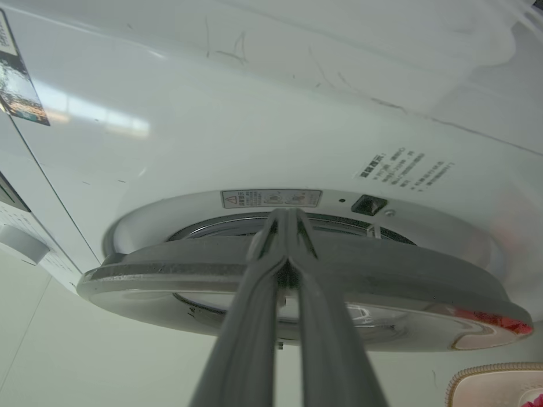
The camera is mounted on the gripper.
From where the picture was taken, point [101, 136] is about 16.1 cm away.
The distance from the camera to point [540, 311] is 40.8 cm.
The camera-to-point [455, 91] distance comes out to 15.2 cm.
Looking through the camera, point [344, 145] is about 15.3 cm away.
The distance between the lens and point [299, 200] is 19.6 cm.
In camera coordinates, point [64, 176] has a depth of 19.6 cm.
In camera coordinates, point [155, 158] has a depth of 17.3 cm.
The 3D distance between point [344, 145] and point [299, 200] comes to 5.5 cm.
